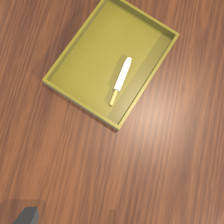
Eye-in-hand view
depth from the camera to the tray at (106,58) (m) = 0.266
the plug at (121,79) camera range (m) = 0.255
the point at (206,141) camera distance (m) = 0.258
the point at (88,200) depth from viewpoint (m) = 0.241
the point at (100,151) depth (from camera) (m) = 0.250
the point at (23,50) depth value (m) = 0.265
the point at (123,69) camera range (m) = 0.257
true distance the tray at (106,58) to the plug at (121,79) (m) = 0.032
